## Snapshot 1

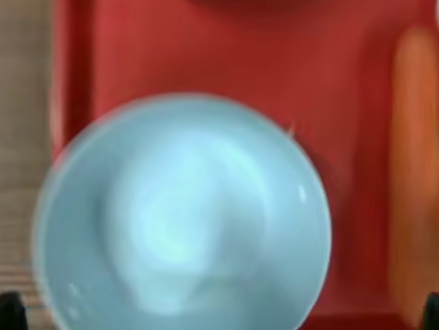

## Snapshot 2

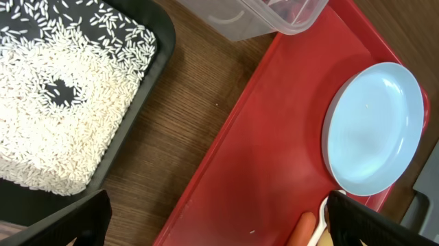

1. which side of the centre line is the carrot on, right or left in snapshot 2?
Right.
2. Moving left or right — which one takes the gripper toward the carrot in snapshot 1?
Right.
